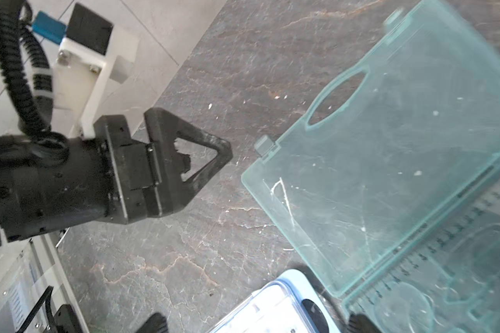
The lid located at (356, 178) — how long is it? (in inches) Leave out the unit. 11.9
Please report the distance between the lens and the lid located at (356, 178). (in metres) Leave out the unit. 0.300
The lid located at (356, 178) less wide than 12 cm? no
